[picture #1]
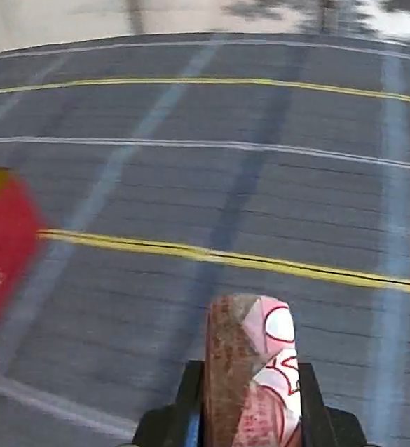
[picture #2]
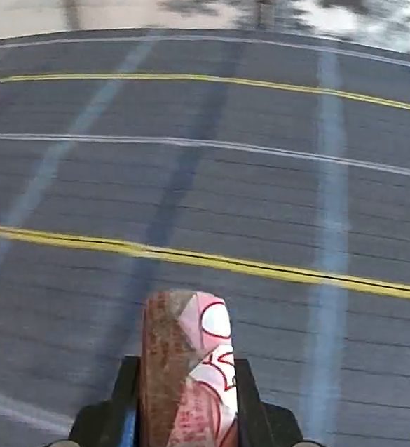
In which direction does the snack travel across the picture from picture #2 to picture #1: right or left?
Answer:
Right
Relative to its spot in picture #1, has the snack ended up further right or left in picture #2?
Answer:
Left
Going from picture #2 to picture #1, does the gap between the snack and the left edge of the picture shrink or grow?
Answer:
Grow
